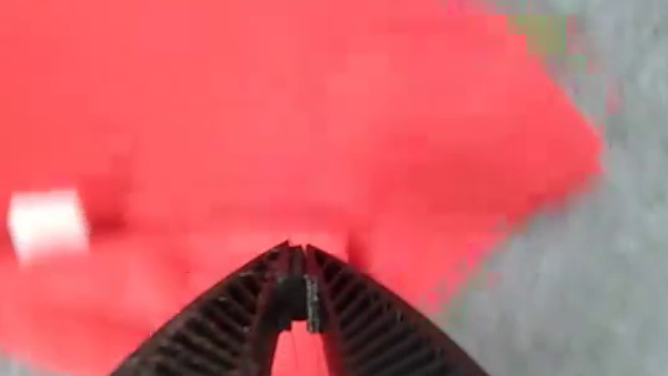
The red shirt seen at [263, 57]: which way does the white tag seen at [48, 225] have to move to get there, right or left?
right
Is the white tag seen at [48, 225] narrow enough for a parallel gripper with a 0.01 metres stroke? Write 1 for yes and 0 for no.
0
Determine whether the red shirt seen at [263, 57] is down or up from the white tag seen at [48, 225] in the image.
up
